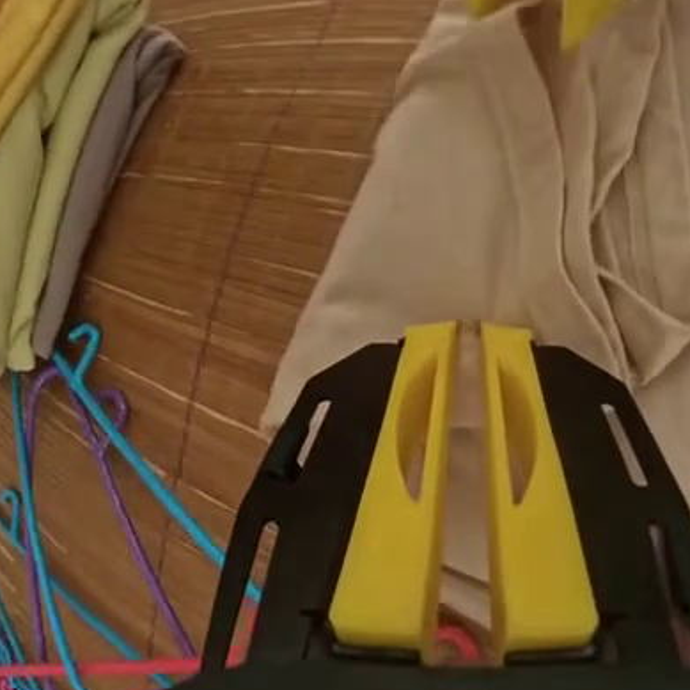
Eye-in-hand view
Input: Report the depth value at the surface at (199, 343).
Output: 27.5 cm
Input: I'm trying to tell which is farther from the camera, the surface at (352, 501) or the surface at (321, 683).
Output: The surface at (352, 501)
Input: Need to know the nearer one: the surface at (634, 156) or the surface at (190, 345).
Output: The surface at (634, 156)
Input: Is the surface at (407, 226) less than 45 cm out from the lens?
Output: Yep
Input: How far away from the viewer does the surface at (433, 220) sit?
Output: 18.9 cm
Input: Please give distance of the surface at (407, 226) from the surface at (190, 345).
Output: 14.7 cm
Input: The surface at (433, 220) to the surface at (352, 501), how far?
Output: 13.5 cm
